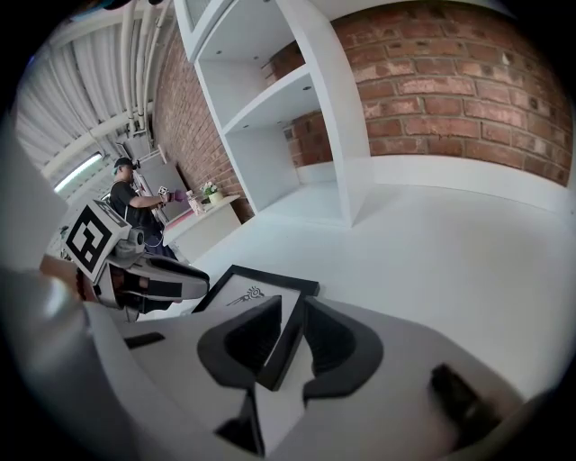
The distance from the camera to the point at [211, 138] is 32.2in.
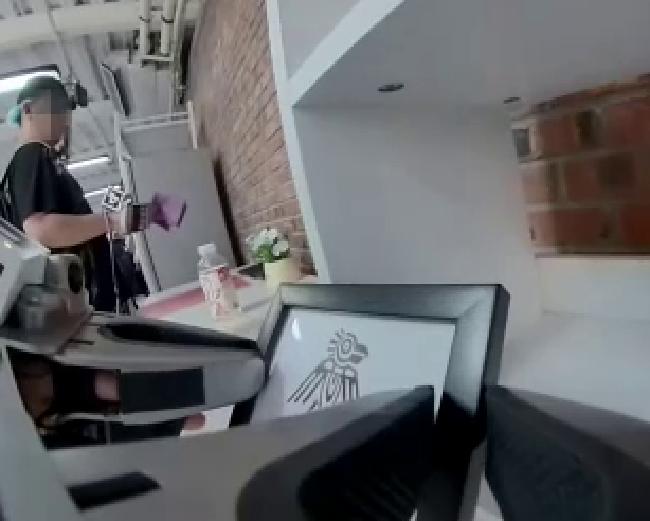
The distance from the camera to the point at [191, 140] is 106.6in.
